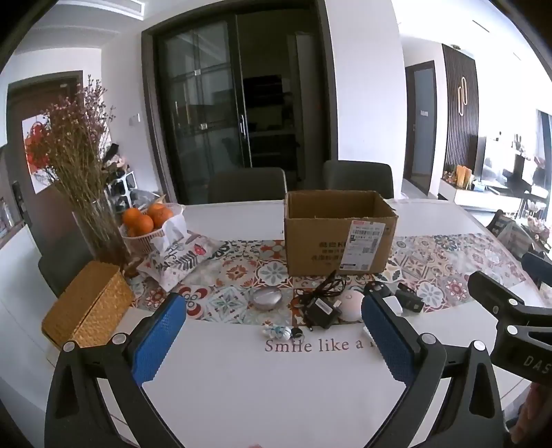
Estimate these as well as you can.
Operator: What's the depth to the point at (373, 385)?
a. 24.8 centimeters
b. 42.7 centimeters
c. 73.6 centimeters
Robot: a
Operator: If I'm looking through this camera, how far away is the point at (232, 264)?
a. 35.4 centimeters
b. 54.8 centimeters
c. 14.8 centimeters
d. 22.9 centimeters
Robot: b
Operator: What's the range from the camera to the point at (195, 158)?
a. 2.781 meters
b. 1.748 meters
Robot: b
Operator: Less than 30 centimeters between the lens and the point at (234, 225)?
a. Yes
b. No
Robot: b
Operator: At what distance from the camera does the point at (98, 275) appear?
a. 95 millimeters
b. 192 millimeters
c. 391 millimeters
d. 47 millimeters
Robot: c
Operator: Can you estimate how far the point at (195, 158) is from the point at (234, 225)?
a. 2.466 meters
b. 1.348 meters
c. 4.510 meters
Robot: b
